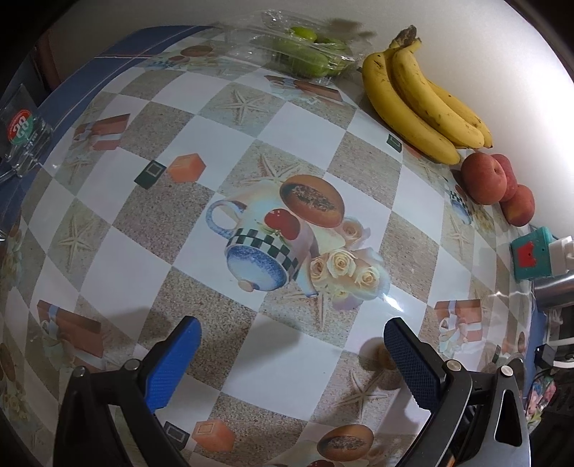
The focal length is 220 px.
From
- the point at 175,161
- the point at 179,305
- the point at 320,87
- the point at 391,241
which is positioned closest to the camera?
the point at 179,305

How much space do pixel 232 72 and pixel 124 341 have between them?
0.284 metres

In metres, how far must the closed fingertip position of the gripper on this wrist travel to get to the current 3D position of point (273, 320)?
0.017

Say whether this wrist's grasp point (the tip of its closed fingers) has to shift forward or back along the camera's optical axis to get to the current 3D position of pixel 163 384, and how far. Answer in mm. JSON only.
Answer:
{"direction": "back", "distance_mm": 66}

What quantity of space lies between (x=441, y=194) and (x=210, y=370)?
27.6cm

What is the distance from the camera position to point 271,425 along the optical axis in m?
0.119

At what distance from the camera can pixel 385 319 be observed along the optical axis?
0.509 feet

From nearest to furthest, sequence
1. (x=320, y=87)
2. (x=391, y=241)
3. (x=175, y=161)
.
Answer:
(x=175, y=161) < (x=391, y=241) < (x=320, y=87)

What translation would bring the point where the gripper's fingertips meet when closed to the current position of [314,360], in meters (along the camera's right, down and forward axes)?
(0.017, 0.039, 0.008)

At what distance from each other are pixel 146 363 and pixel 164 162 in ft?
0.494

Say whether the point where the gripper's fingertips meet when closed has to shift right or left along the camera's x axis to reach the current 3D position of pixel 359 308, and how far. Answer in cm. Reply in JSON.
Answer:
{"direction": "right", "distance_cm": 5.1}

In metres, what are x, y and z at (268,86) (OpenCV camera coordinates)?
(-0.024, -0.178, 0.187)

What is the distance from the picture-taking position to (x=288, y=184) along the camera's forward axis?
16.4 cm

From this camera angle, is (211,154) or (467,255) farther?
(467,255)

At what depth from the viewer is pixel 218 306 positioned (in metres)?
0.134

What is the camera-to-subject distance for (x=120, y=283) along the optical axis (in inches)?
4.78

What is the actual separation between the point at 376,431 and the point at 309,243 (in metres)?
0.171

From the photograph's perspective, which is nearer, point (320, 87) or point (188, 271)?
point (188, 271)

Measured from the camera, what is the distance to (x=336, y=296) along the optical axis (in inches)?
5.97

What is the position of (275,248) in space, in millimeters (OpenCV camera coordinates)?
(-10, -3, 150)

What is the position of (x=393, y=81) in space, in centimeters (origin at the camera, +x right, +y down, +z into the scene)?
(12.0, -19.9, 17.8)

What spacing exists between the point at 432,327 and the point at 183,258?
213 mm

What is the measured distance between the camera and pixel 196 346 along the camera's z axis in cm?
10.2

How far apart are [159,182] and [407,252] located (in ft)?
0.694

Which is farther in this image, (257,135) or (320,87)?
(320,87)

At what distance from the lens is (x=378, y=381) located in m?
0.142
